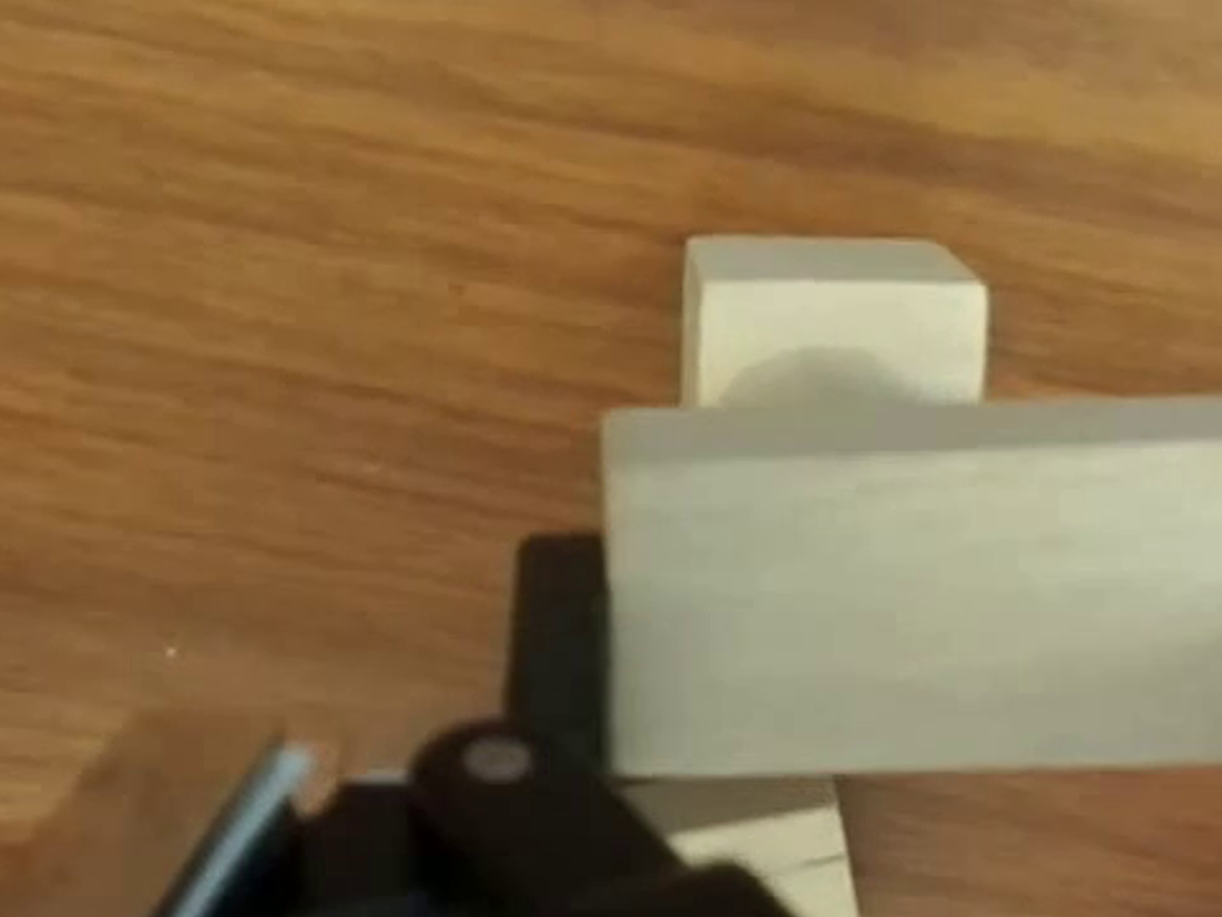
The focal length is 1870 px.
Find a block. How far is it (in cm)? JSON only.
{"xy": [1009, 584], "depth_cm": 15.1}
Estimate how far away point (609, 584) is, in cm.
14.9
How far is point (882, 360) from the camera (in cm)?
19.7
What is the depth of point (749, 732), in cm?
15.3
